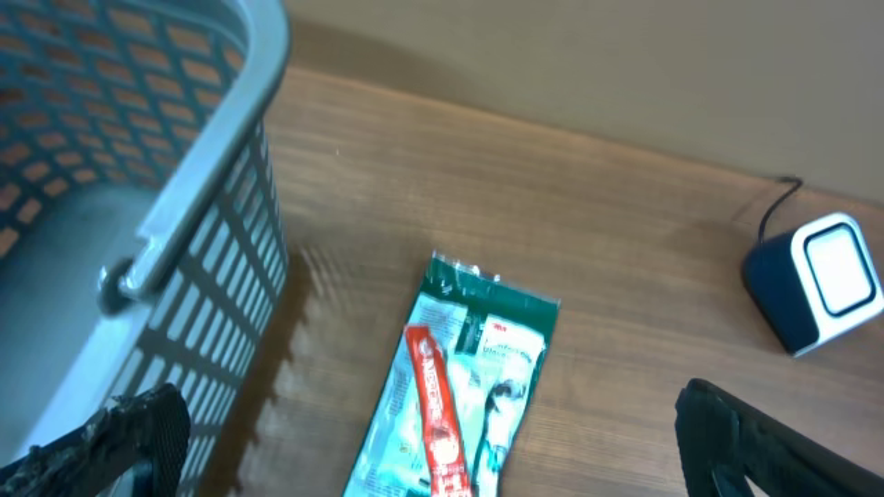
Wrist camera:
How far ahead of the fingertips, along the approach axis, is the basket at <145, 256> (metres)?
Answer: 0.065
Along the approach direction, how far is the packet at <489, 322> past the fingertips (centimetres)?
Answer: 28.8
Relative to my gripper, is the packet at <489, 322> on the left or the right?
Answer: right
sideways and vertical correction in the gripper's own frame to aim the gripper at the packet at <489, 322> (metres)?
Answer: right by 0.044; down by 0.181
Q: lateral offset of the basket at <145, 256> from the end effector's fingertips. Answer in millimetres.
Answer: left by 101
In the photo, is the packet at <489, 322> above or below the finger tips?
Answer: above
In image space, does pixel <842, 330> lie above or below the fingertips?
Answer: above
